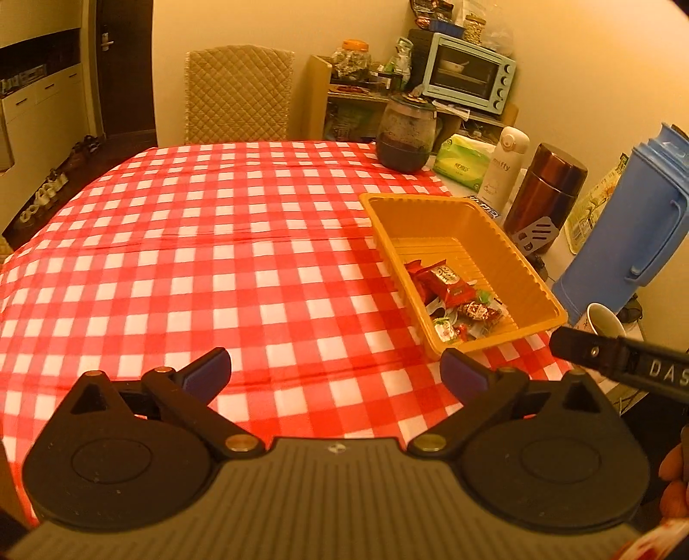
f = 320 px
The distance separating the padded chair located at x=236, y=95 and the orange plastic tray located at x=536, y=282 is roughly 119.8 cm.
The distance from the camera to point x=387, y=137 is 64.9 cm.
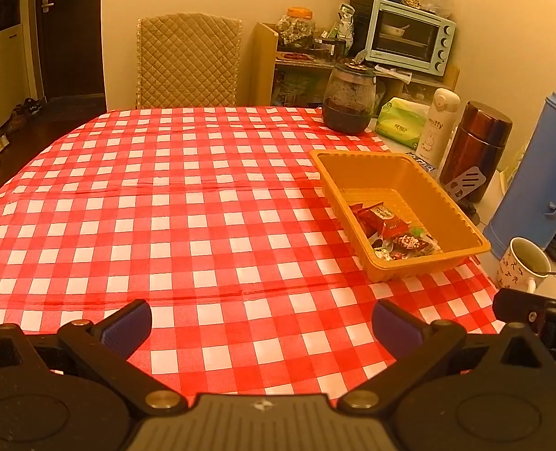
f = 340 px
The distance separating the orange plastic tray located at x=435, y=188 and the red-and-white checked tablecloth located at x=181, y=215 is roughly 42.2 cm.
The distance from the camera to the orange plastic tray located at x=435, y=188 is 54.0 cm.
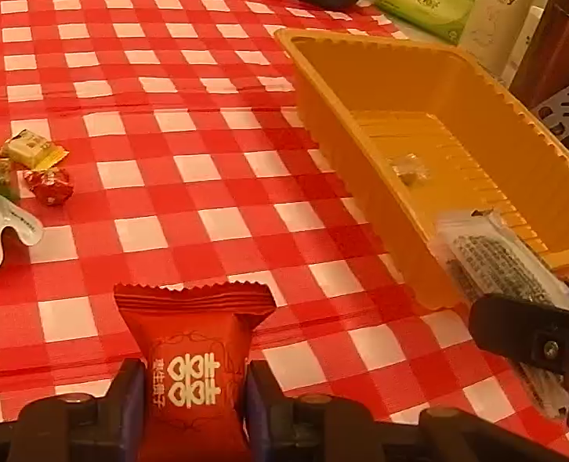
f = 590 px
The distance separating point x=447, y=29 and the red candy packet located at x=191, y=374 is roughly 72.2 cm.
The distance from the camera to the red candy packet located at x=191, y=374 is 13.2 cm.
